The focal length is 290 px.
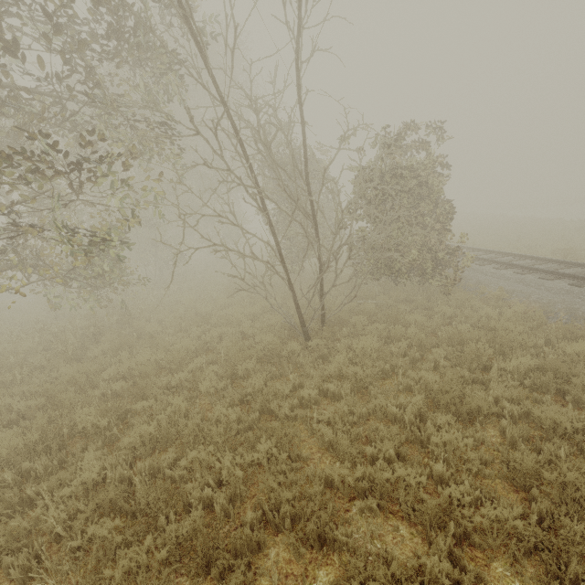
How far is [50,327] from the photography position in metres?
10.7

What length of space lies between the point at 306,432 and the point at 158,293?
37.2 ft

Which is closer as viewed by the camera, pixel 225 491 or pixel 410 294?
pixel 225 491

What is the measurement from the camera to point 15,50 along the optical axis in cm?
508

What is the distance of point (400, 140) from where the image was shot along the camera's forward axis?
29.8 ft

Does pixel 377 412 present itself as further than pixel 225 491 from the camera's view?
Yes

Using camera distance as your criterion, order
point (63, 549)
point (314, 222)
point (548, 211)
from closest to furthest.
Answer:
point (63, 549) < point (314, 222) < point (548, 211)

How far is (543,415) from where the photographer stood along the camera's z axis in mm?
4305

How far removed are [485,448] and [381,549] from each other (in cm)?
243

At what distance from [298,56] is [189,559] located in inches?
339

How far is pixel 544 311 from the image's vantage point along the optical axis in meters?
8.13

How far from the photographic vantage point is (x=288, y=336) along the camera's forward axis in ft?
27.8

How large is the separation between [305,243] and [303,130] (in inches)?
261

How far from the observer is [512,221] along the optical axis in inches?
1093

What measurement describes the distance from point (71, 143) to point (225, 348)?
5.97 m

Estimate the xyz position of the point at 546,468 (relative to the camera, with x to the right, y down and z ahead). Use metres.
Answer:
(3.04, 2.11, 3.51)

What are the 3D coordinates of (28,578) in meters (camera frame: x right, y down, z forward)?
(-3.06, 3.31, 3.39)

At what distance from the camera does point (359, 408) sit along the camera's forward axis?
206 inches

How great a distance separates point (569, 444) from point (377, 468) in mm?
2693

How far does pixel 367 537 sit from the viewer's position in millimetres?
3256

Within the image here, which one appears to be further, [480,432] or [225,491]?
[480,432]

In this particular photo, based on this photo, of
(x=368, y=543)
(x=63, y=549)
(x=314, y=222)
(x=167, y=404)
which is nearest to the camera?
(x=368, y=543)

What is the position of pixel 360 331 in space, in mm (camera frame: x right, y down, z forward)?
(1879, 1072, 8070)
